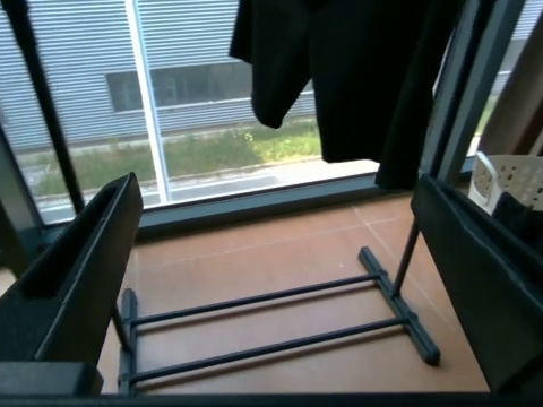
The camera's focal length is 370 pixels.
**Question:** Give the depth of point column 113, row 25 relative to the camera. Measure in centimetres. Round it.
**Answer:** 89 cm

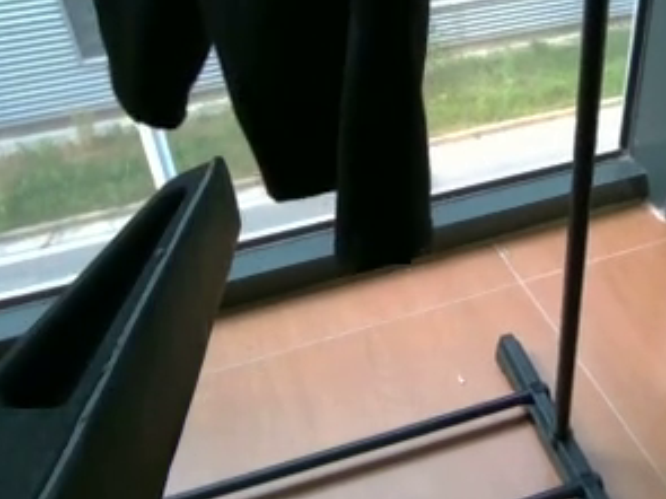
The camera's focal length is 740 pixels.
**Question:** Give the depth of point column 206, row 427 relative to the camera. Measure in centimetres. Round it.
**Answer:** 99 cm

